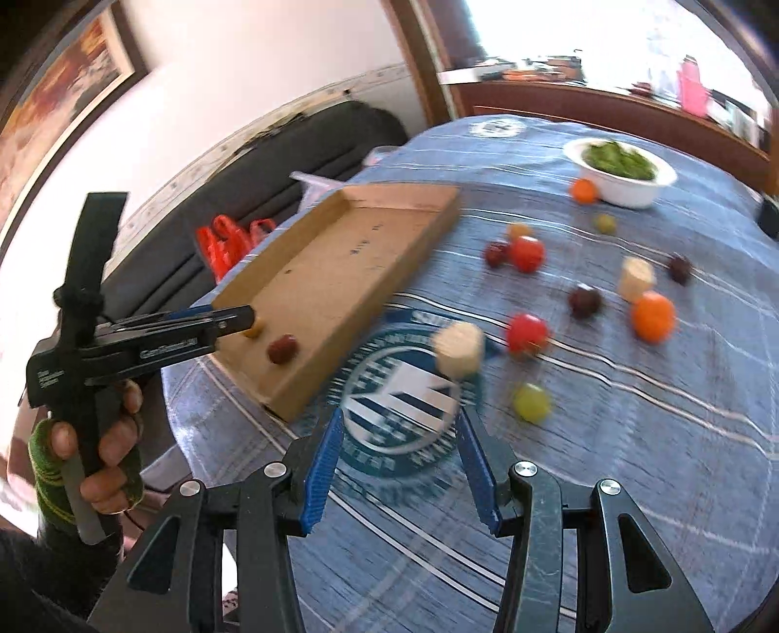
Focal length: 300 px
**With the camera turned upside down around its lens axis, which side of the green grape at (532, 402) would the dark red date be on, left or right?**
Right.

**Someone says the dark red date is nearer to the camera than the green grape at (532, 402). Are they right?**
No.

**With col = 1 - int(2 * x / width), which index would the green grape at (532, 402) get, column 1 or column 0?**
Column 0.

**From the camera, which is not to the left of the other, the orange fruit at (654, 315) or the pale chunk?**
The orange fruit.

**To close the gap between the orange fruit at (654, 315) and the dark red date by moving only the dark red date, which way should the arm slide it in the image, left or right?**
Right.

